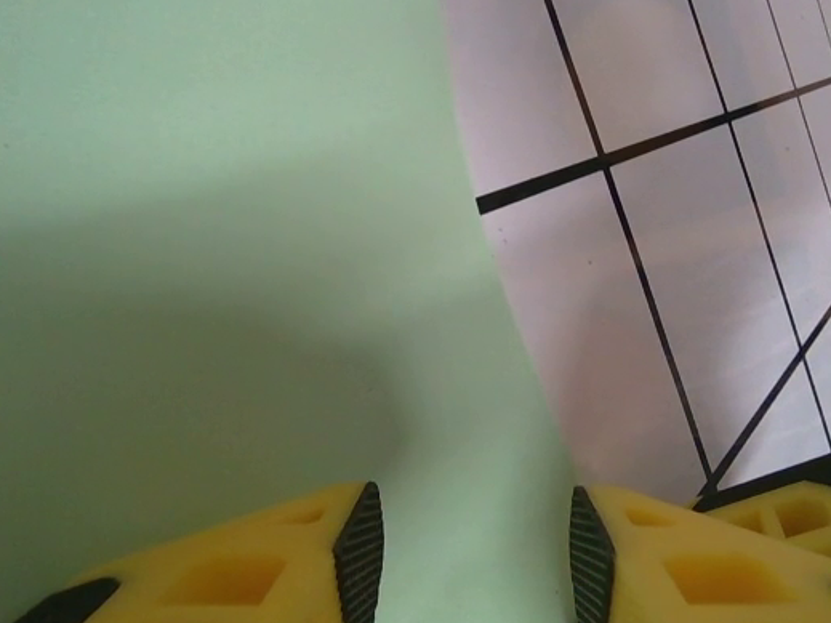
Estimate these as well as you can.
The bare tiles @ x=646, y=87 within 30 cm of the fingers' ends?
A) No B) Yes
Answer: B
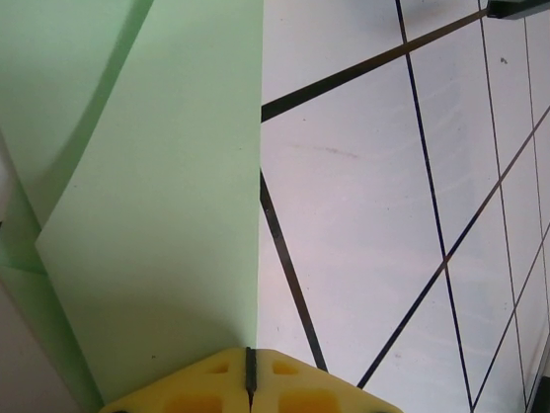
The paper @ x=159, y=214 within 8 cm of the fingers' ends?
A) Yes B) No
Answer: A
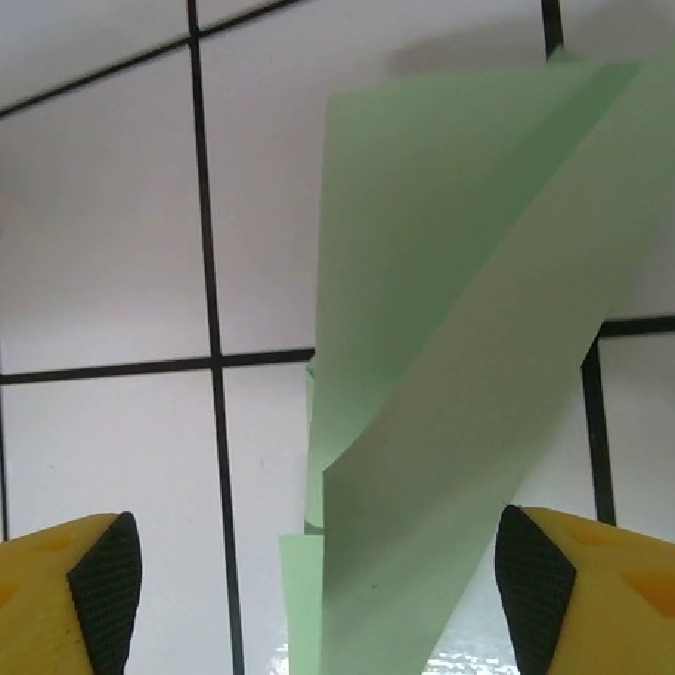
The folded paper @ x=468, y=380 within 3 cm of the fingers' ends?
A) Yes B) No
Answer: B
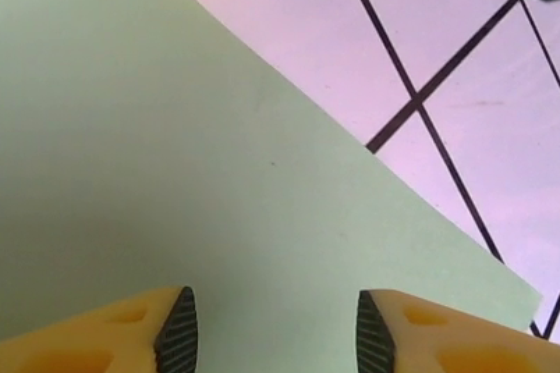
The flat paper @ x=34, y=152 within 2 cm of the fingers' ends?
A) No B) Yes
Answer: A
